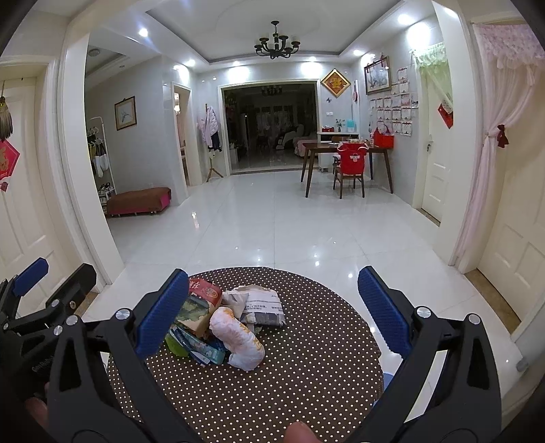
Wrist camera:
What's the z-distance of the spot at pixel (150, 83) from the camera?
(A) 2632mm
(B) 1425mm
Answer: A
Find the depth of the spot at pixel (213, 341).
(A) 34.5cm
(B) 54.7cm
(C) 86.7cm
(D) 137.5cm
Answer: A
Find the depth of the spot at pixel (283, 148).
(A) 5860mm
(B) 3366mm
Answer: A
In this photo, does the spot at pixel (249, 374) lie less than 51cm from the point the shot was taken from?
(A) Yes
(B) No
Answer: A
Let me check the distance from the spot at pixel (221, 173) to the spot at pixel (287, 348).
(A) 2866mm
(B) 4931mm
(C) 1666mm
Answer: B
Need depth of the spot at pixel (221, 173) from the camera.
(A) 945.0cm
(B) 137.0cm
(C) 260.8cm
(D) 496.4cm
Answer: D
